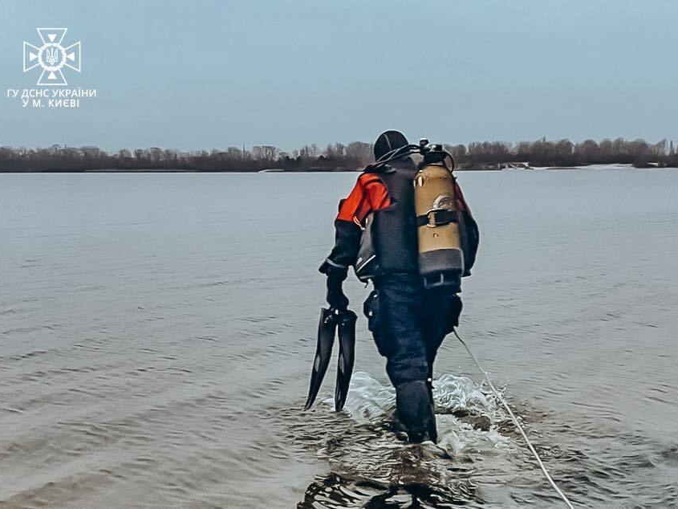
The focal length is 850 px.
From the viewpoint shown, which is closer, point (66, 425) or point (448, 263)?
point (448, 263)

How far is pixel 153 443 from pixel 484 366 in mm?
3866

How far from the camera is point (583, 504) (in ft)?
17.5

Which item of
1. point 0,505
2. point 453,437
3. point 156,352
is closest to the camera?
point 0,505

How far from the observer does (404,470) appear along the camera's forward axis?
5849 mm

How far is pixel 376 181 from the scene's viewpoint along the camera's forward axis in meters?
5.92

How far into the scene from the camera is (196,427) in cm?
700

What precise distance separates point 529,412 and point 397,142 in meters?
2.68

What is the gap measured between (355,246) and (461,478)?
5.71ft

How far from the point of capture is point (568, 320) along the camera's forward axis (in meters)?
11.6

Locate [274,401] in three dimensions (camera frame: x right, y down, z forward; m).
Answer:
(-0.58, 1.32, 7.67)

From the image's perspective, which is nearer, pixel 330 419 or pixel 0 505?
pixel 0 505

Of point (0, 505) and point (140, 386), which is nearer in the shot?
point (0, 505)

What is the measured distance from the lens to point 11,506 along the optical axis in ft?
17.8

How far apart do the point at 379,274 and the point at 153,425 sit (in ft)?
8.04

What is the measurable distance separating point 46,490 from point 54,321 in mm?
5912

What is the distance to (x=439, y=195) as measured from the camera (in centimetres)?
587

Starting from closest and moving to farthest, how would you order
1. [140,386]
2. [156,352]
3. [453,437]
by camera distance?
1. [453,437]
2. [140,386]
3. [156,352]

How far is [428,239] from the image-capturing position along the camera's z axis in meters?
5.87

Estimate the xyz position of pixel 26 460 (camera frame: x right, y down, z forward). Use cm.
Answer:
(-226, 149, 620)

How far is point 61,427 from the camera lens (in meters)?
6.92

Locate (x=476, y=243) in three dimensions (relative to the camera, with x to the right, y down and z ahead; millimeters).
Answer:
(998, -79, 6200)

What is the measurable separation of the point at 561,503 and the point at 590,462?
82cm
